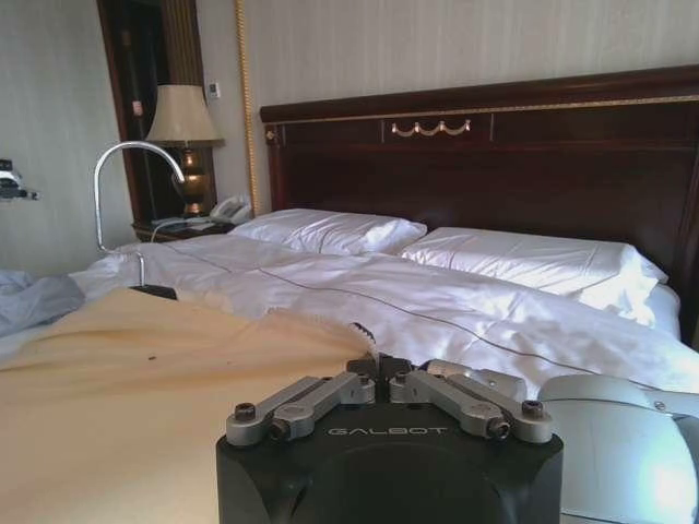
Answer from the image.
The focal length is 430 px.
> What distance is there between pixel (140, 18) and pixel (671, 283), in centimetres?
Estimated: 374.1 cm.
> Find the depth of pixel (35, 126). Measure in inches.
That's 116.2 in.
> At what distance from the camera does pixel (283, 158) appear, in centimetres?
Looks like 227.9 cm.
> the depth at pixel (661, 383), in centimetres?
Maybe 64.9 cm.
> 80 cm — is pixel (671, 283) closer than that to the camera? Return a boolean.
false
